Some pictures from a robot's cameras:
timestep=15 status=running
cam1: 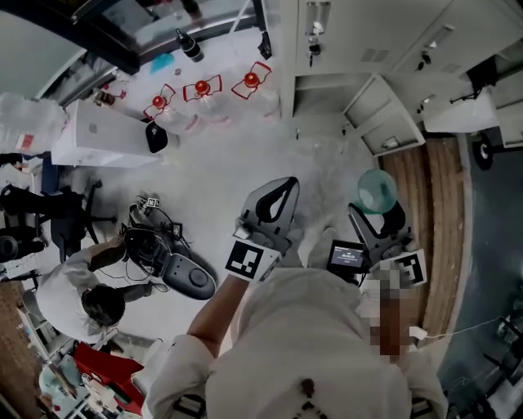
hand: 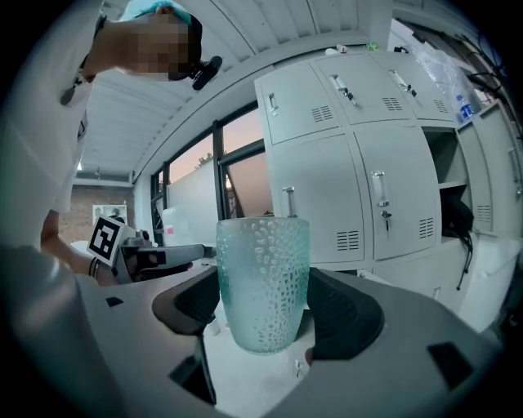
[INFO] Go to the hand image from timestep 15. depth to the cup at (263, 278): 6.0 centimeters
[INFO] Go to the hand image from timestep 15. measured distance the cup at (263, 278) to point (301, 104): 56.4 centimeters
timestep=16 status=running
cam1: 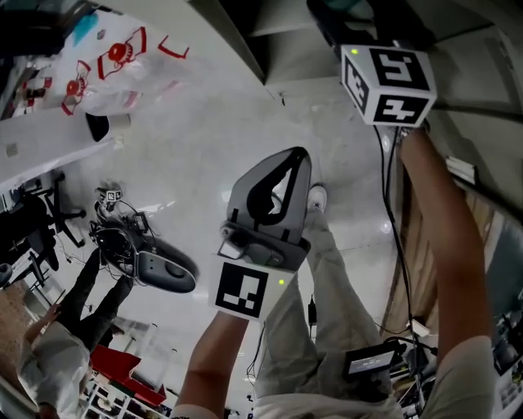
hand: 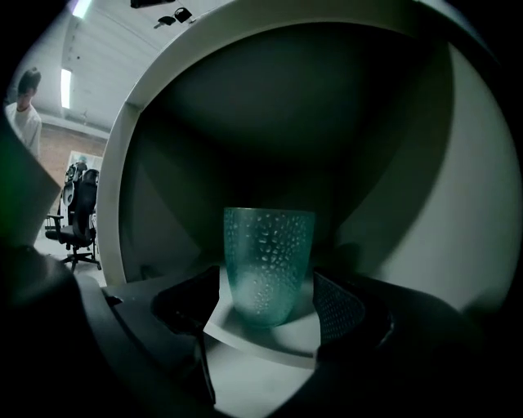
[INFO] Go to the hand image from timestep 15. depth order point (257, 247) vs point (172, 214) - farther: point (172, 214)
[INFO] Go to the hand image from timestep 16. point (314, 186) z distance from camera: 36.7 centimeters
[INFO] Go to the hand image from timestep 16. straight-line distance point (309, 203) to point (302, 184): 6.4 centimeters
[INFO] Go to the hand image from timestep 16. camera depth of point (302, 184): 38.0 centimeters
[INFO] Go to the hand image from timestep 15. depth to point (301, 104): 38.3 centimeters
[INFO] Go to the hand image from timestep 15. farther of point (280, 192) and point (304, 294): point (280, 192)
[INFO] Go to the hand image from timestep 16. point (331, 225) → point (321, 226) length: 3.0 centimeters
